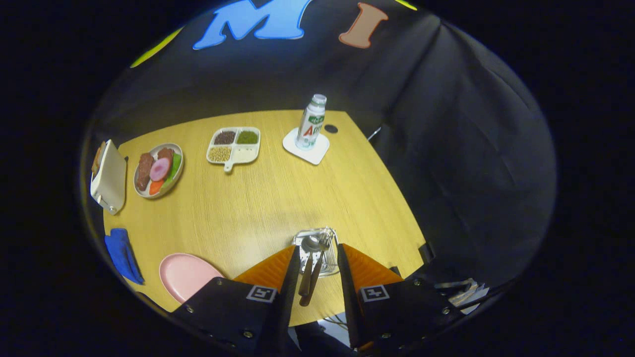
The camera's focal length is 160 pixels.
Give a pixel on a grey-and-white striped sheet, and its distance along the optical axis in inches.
No grey-and-white striped sheet visible

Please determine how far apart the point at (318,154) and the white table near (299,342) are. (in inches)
No white table visible

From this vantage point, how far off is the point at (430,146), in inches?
Roughly 23.7 inches

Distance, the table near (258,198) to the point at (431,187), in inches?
Roughly 30.0 inches

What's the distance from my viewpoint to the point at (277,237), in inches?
Roughly 13.2 inches

